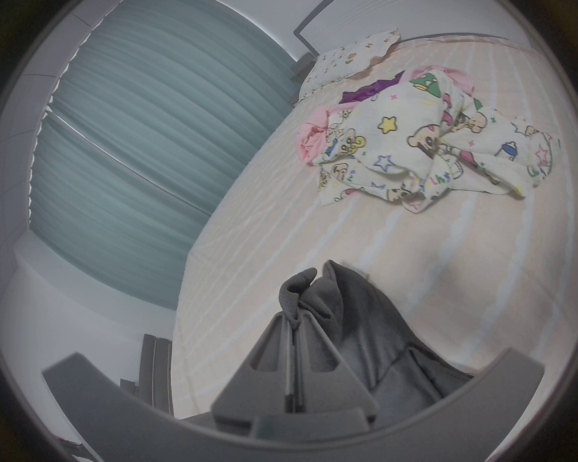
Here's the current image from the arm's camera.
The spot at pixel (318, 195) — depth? I'd say 317 millimetres.
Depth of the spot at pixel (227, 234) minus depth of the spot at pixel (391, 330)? Approximately 517 millimetres.
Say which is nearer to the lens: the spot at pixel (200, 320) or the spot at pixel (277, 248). The spot at pixel (277, 248) is closer to the camera.
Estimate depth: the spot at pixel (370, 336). I'd estimate 128 millimetres.
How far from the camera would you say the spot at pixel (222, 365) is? It's about 281 millimetres away.
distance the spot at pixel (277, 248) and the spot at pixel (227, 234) 385 millimetres or so.
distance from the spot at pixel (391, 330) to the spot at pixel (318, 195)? roughly 264 millimetres
